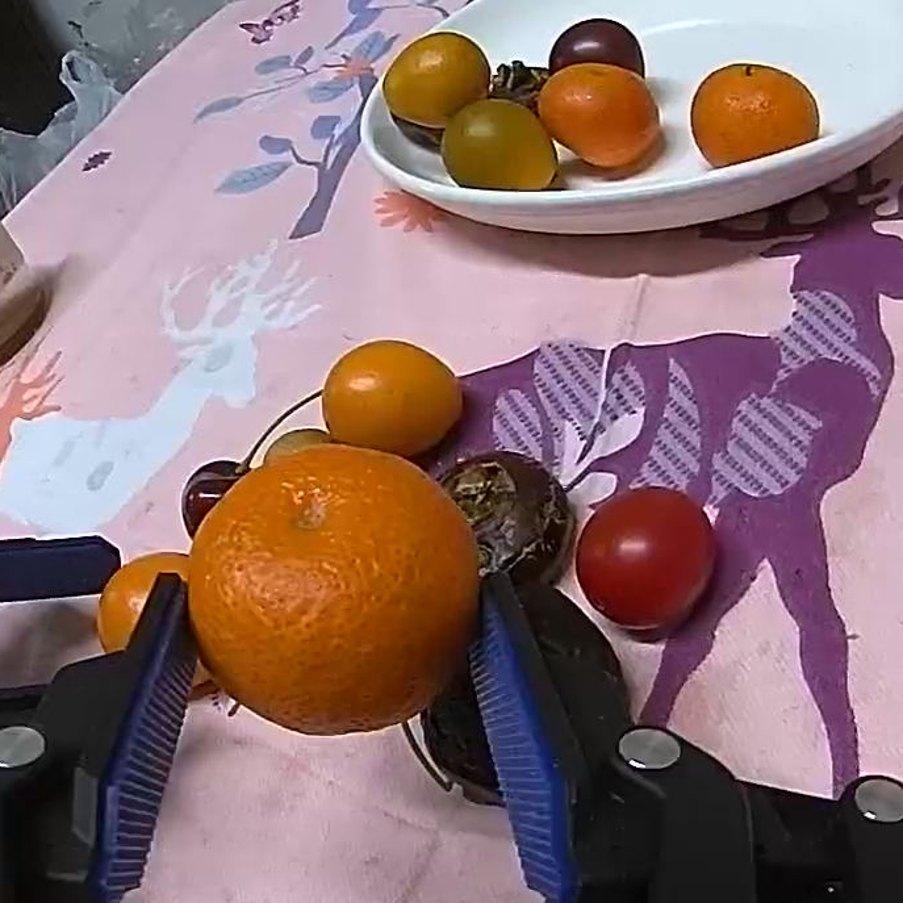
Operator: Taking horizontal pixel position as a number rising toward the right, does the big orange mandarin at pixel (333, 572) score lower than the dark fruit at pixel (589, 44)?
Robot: yes
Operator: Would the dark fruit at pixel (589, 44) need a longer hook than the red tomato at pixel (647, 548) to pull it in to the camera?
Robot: yes
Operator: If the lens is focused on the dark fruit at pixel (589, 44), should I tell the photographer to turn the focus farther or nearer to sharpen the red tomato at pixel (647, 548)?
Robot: nearer
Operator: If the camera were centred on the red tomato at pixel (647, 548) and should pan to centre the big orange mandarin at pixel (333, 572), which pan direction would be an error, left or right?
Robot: right
